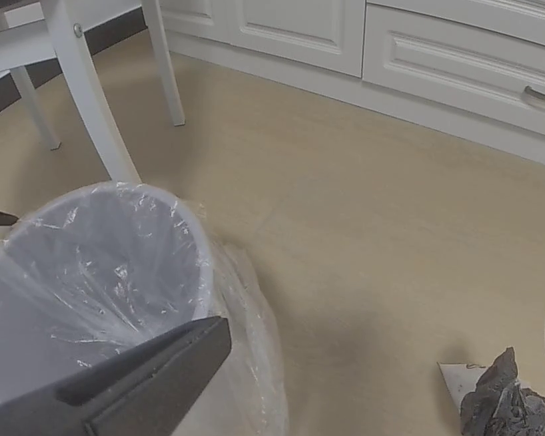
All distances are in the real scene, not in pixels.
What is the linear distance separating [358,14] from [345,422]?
69.0 centimetres

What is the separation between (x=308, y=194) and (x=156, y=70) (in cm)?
71.2

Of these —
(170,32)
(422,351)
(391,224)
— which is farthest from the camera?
(170,32)

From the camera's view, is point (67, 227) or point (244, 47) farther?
point (244, 47)

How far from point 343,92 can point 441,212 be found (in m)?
0.398

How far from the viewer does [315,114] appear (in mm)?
789

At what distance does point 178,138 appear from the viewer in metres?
0.787

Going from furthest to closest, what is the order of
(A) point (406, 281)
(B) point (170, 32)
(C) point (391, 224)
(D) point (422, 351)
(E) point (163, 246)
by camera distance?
(B) point (170, 32) > (C) point (391, 224) > (A) point (406, 281) > (D) point (422, 351) > (E) point (163, 246)

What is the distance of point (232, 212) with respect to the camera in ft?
2.065

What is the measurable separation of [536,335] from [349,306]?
10.73 inches

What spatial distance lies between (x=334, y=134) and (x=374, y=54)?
0.642 feet

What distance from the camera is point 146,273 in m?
0.362

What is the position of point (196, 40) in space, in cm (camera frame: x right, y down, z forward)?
(-25.4, -51.6, 98.0)

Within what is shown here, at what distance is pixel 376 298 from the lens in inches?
19.08

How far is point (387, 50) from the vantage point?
0.623 meters

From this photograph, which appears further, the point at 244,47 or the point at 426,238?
the point at 244,47

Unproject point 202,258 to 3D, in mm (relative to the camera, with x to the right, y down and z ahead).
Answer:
(-55, 32, 282)

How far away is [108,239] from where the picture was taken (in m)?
0.355

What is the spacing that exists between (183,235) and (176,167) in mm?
447

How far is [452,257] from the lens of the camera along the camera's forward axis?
498mm

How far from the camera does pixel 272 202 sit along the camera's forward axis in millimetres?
629

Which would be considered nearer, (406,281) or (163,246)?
(163,246)

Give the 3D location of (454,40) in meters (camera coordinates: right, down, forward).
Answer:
(0.321, -0.324, 0.516)
